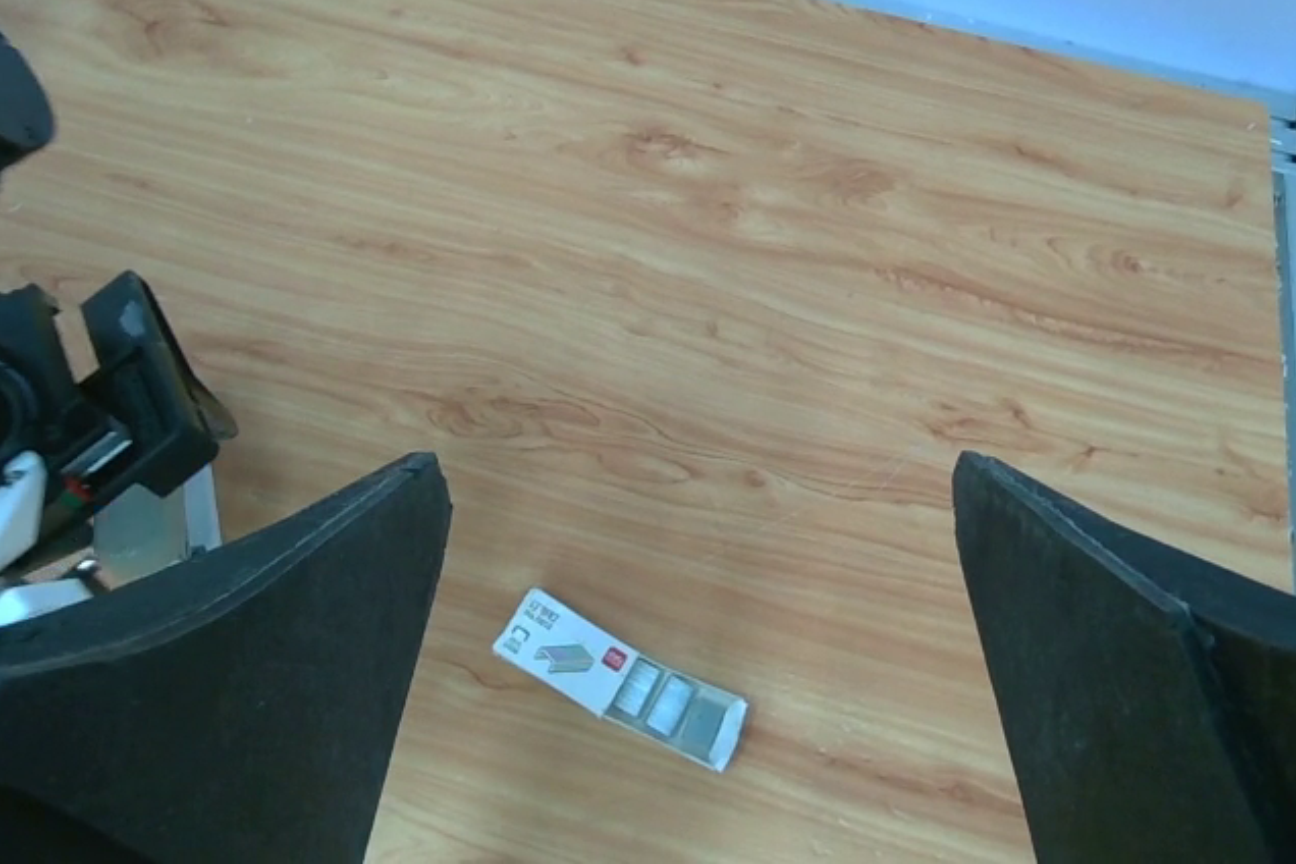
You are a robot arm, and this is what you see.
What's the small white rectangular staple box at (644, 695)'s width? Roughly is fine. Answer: Roughly 1 inch.
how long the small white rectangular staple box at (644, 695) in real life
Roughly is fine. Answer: Roughly 4 inches.
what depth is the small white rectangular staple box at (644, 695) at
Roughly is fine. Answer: Roughly 14 inches.
